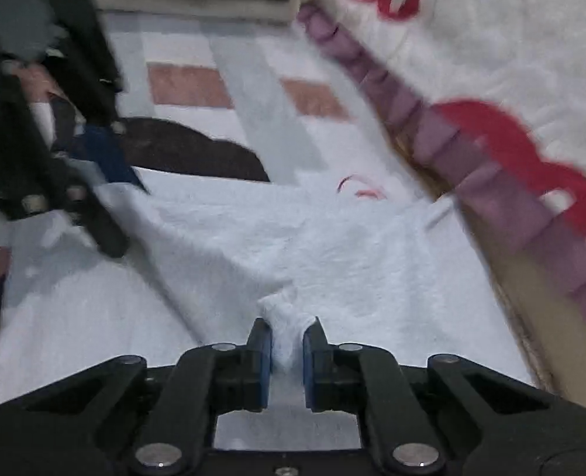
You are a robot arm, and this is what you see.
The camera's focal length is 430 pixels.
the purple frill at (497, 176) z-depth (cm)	34.9
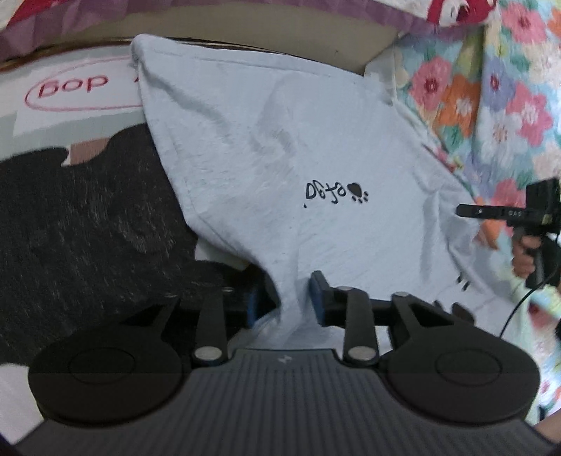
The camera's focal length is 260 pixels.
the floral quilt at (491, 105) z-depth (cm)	48.7
